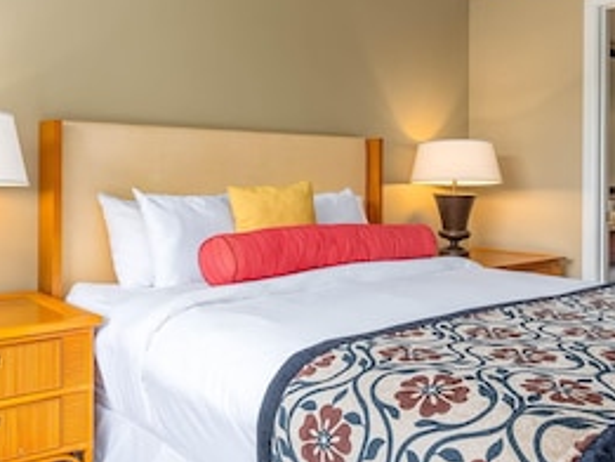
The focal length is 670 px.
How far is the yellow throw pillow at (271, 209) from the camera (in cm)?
288.1
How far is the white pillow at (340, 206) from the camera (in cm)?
325.8
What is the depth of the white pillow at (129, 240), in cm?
269.5
